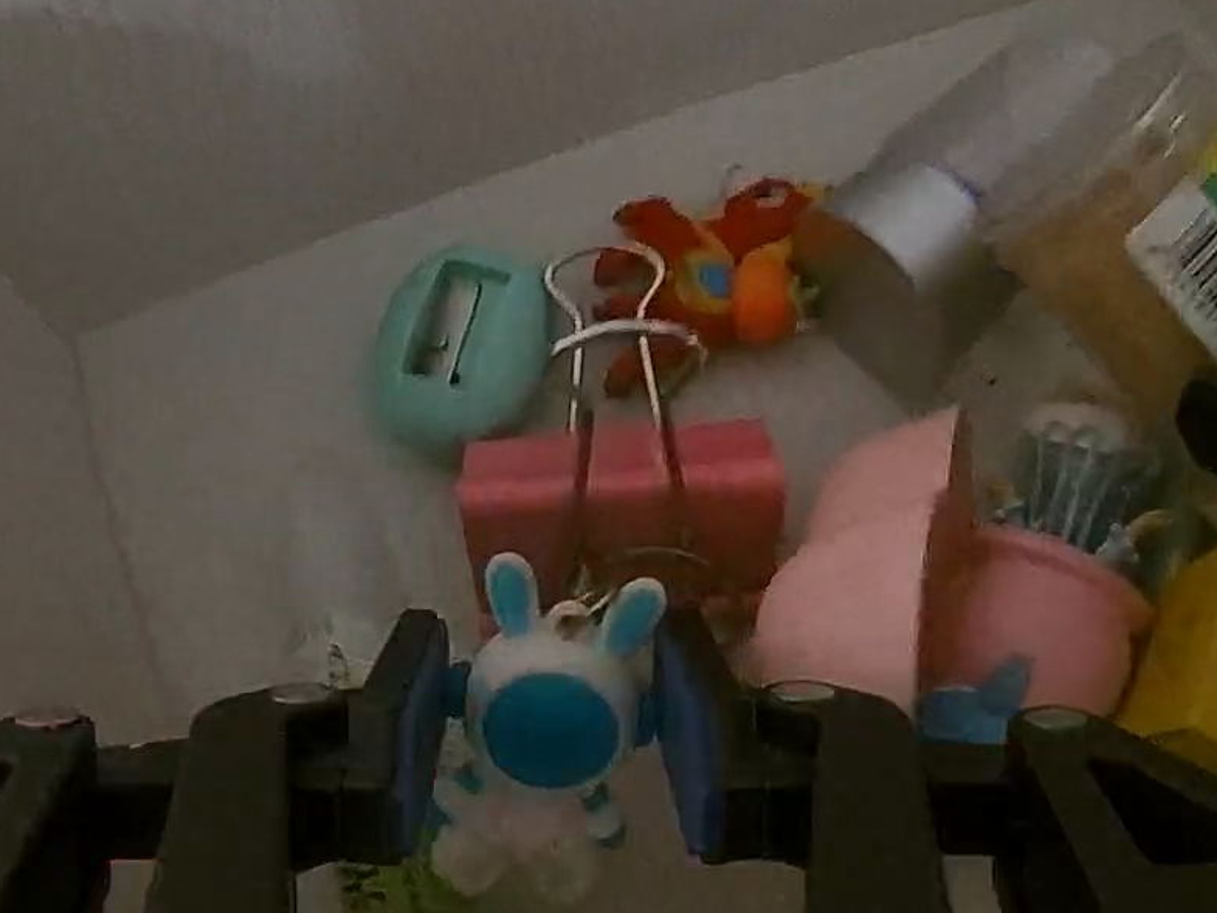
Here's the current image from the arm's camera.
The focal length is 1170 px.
[request] Quick check: is the teal sharpener more than 2 cm wide? (Y/N)
[reply] Y
[request] Toward the teal sharpener: must the red toy shift left or right in the frame?
[reply] left
[request] Which way, up or down in the image, would the pink binder clip have to slide to end up at the teal sharpener?
[reply] up
[request] Using the pink binder clip as the anchor, which vertical direction in the image is the red toy? Answer up or down.
[reply] up
